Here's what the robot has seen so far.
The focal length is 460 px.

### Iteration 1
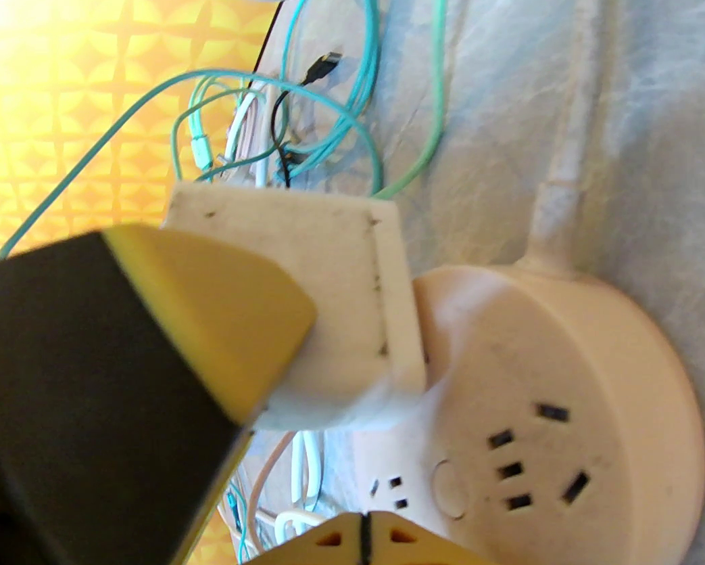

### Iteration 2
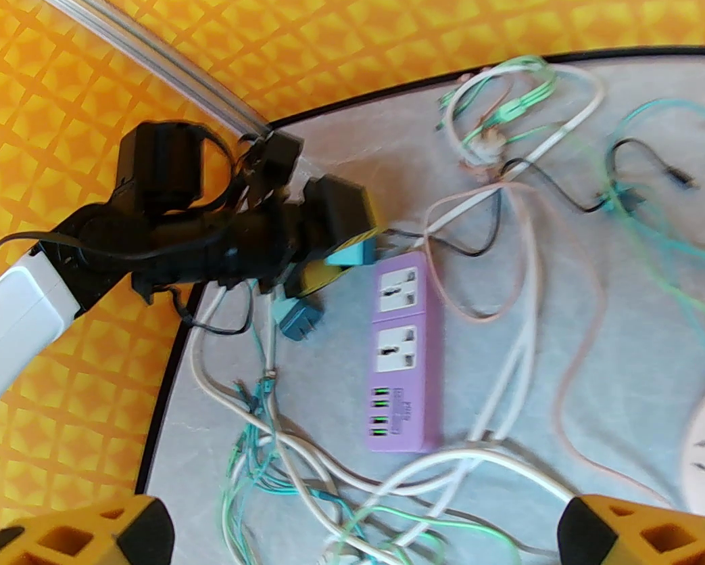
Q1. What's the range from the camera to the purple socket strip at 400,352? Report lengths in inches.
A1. 13.4

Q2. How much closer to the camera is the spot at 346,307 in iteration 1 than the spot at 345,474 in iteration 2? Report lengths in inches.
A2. 10.3

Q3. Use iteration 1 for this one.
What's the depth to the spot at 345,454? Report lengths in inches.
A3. 8.2

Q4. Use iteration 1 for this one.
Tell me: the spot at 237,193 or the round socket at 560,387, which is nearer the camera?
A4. round socket at 560,387

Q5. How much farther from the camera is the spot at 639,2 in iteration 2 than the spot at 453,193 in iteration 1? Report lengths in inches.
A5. 5.9

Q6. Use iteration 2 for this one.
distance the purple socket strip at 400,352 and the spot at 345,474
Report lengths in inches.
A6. 4.5

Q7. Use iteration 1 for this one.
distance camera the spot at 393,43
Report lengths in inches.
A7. 6.6

